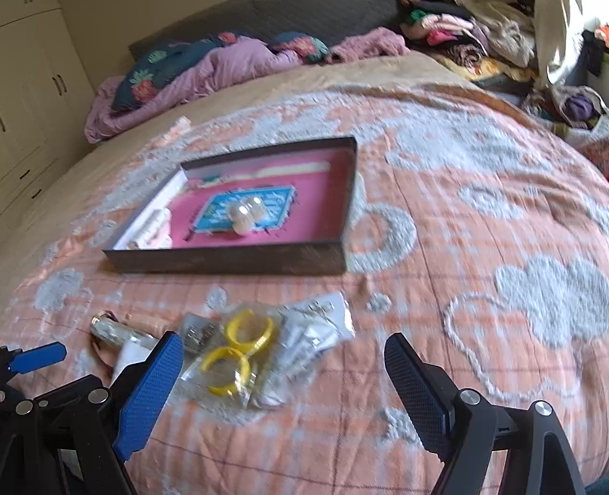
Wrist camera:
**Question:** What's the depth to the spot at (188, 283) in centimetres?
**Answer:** 28.2 cm

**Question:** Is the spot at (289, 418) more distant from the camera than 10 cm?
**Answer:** yes

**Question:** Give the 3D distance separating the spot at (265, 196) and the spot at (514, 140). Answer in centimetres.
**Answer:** 41.4 cm

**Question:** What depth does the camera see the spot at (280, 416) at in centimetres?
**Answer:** 17.6 cm

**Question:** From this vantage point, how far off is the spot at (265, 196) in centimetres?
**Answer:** 37.0 cm

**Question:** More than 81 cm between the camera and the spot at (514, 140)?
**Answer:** no

